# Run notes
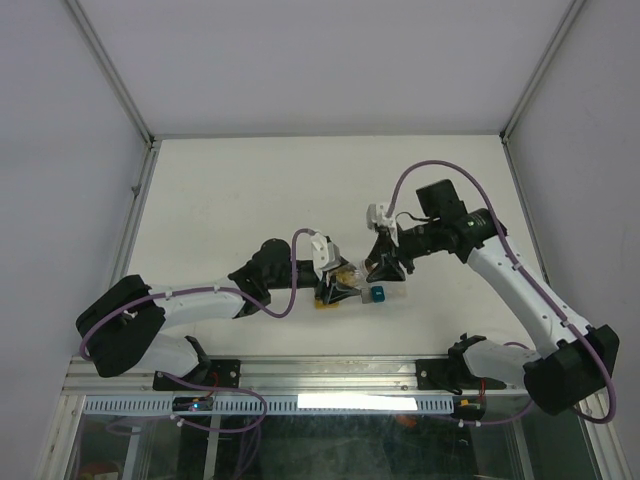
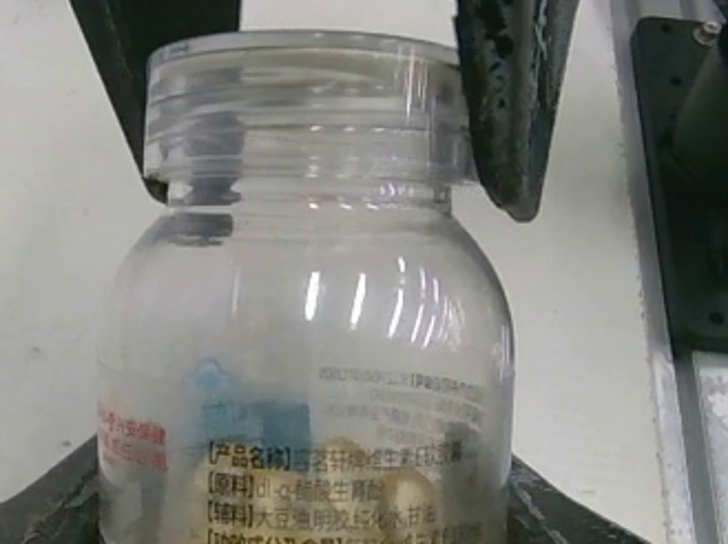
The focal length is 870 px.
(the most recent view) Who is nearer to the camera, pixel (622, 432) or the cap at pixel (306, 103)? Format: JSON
{"value": "cap at pixel (306, 103)"}
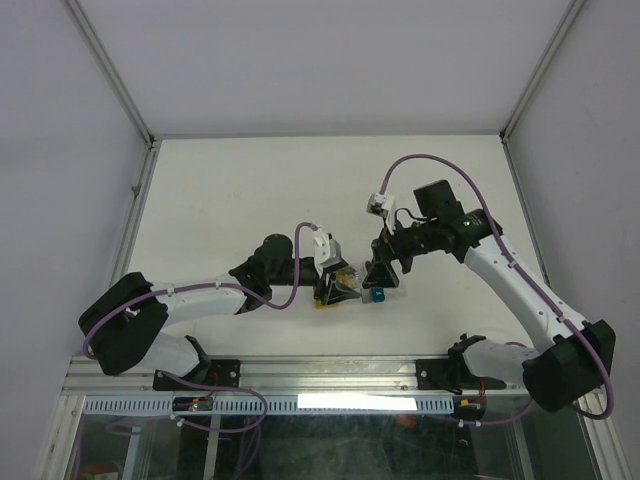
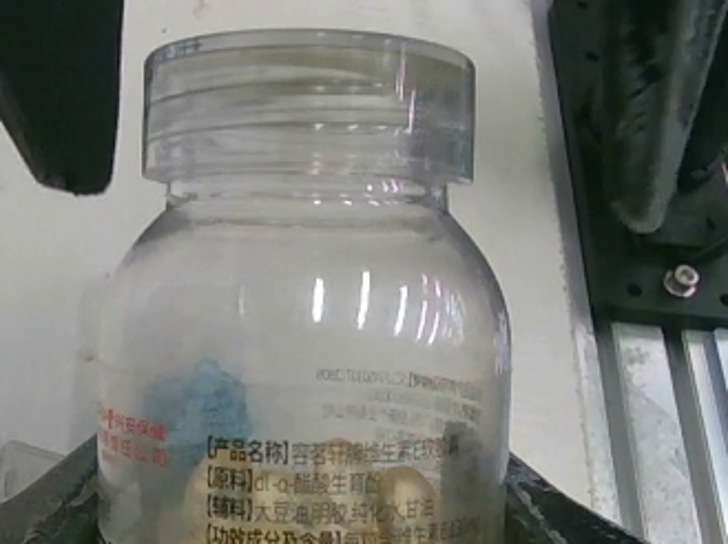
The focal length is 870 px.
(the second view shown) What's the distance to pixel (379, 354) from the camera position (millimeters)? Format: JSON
{"value_mm": 88}
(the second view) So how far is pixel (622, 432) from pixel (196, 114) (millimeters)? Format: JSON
{"value_mm": 266}
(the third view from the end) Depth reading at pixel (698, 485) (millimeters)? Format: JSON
{"value_mm": 313}
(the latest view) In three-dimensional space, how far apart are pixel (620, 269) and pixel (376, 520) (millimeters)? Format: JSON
{"value_mm": 300}
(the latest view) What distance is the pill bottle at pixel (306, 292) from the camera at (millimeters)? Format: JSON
{"value_mm": 88}
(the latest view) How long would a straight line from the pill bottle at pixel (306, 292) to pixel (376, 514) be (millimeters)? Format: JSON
{"value_mm": 23}
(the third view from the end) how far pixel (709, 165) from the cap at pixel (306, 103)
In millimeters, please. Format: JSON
{"value_mm": 320}
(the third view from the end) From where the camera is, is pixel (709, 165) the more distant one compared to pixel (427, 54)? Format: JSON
{"value": true}
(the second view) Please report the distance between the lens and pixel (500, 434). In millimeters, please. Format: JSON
{"value_mm": 100}
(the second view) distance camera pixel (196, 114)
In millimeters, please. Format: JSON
{"value_mm": 93}
